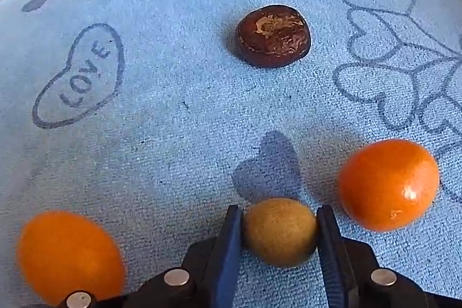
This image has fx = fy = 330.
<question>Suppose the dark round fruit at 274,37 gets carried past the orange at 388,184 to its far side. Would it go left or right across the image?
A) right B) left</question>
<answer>A</answer>
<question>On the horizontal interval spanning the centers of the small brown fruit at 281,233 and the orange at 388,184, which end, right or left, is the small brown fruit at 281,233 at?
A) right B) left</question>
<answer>B</answer>
